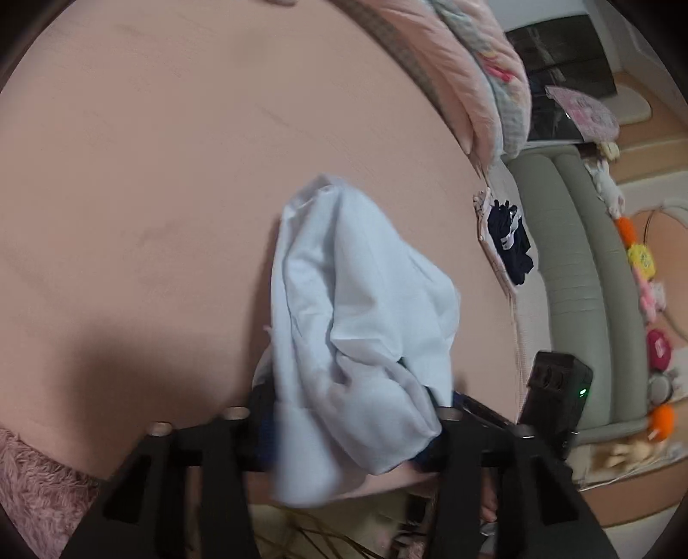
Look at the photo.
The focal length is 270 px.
more remote of the point at column 299, row 279 and the point at column 458, row 113: the point at column 458, row 113
more remote of the point at column 314, row 279 and the point at column 504, row 440: the point at column 314, row 279
more remote of the point at column 523, row 378 and the point at column 282, row 340: the point at column 523, row 378
